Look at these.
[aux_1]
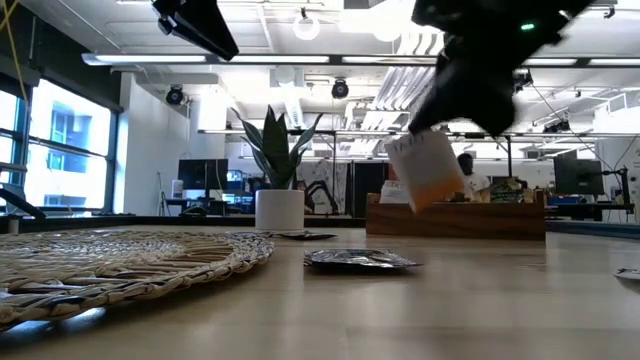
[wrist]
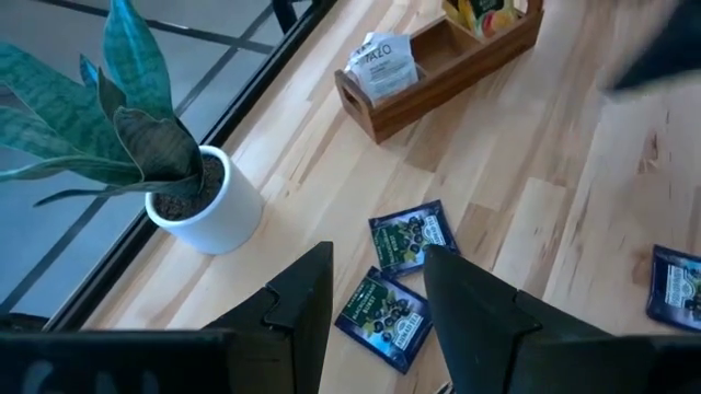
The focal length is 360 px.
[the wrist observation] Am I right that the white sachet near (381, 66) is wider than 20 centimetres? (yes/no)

No

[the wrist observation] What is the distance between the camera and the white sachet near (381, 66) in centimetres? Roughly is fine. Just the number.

39

